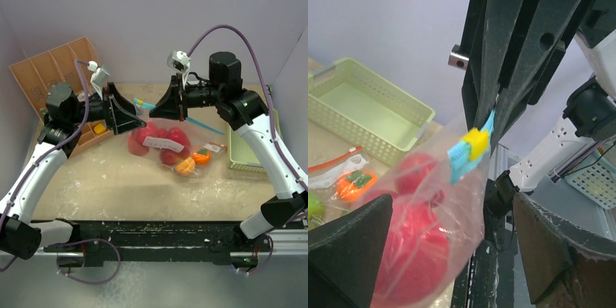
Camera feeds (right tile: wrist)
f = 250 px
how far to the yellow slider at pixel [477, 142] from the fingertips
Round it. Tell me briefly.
Measured at the fingertips, my distance to the yellow slider at pixel [477, 142] is 4 cm.
